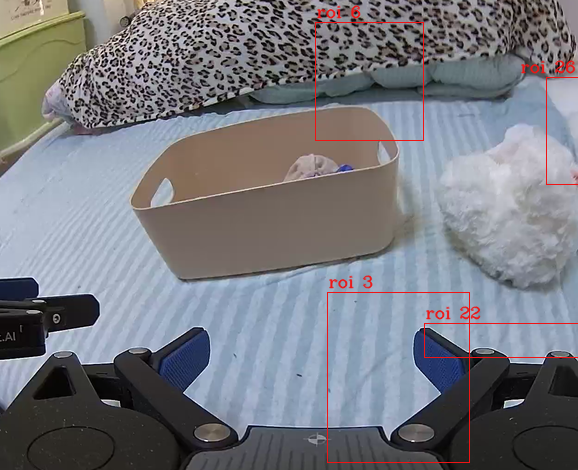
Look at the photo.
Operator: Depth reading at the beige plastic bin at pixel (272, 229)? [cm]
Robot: 34.2 centimeters
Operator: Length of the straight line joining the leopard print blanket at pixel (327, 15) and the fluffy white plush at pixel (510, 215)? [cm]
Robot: 59.1 centimeters
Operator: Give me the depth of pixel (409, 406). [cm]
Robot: 24.3 centimeters
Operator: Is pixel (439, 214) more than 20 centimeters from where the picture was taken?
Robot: yep
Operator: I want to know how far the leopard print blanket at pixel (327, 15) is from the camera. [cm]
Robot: 63.6 centimeters
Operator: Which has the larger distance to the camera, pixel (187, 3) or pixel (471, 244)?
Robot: pixel (187, 3)
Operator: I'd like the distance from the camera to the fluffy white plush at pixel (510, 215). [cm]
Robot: 28.1 centimeters
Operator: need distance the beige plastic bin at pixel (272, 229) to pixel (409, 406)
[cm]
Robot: 20.8 centimeters
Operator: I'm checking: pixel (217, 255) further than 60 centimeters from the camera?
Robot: nope
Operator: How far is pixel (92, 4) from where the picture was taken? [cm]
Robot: 121.2 centimeters
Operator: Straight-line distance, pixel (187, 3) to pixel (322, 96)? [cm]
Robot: 48.2 centimeters
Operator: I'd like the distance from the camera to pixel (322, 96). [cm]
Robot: 81.7 centimeters
